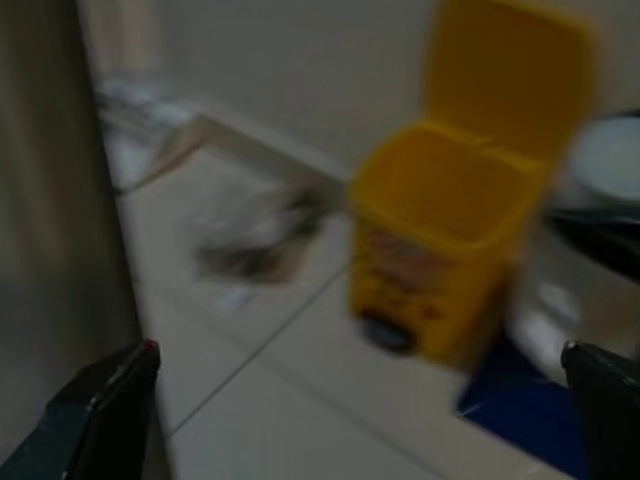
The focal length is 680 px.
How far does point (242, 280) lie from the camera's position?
1222mm

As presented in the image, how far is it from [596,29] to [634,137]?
75.9 centimetres

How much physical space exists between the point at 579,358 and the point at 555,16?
2.940ft

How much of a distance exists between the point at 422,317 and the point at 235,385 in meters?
0.314

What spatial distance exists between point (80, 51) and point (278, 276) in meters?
0.980

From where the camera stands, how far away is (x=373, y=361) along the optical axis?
3.646ft

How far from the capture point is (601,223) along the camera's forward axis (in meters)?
0.211

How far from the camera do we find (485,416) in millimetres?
1036

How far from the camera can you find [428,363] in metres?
1.113

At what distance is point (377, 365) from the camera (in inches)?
43.53

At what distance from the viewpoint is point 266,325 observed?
1.155 m

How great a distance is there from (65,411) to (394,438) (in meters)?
0.977

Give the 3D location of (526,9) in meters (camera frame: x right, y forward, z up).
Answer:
(0.272, 0.915, 0.302)

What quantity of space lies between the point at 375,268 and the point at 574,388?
94.5 cm

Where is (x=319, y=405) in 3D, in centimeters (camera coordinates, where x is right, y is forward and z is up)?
(-0.2, 104.2, -25.8)

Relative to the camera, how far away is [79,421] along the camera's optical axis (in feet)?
0.259

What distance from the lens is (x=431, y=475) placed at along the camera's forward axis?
968mm

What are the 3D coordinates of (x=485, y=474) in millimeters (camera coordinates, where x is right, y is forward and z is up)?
(242, 973, -342)
